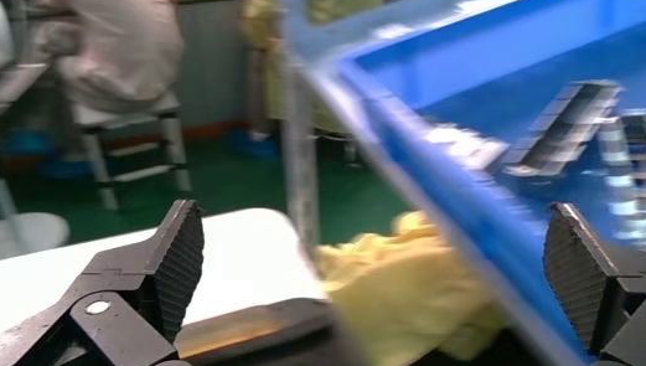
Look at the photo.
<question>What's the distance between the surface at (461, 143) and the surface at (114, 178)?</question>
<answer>My estimate is 2.11 m.</answer>
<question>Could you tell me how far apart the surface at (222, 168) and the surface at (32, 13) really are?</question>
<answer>The distance is about 0.99 m.</answer>
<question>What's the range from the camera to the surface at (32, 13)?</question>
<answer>The camera is 2.18 m from the surface at (32, 13).</answer>
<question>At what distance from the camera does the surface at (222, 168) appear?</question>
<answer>Its depth is about 2.59 m.</answer>
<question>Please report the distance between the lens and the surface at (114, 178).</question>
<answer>Depth: 2.29 m.</answer>
